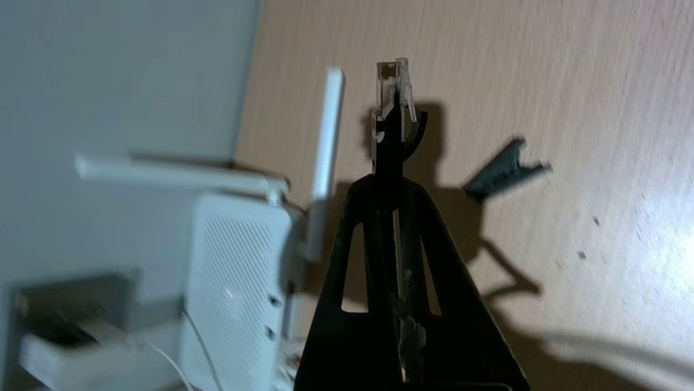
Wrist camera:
- Depth to the spot at <640, 26>, please.
- 11.3 in
- Estimate the distance from the camera to the spot at <649, 191>.
- 11.1 in
- Is the spot at <596, 246> at less than 7 in from the camera? Yes or no?
- no
